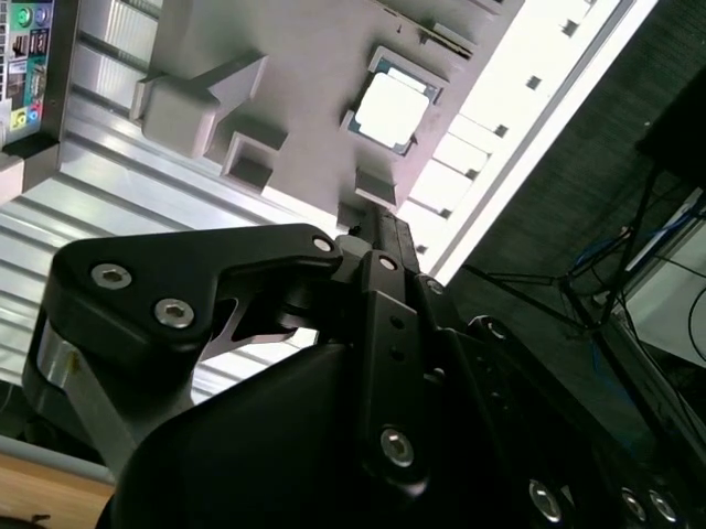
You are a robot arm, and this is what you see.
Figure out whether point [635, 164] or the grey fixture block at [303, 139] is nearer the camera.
The grey fixture block at [303, 139]
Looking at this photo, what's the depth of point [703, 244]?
45.0 inches
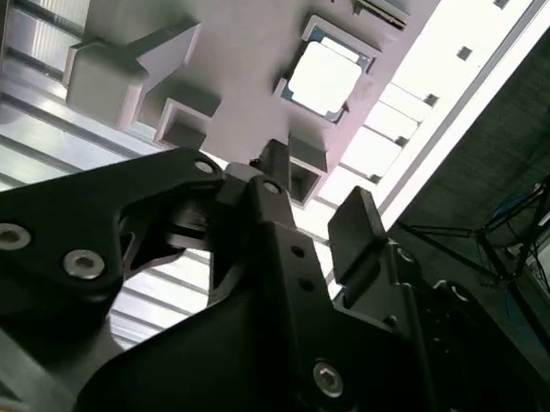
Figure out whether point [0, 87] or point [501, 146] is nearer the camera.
Point [0, 87]
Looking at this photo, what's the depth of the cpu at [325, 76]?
11.2 inches
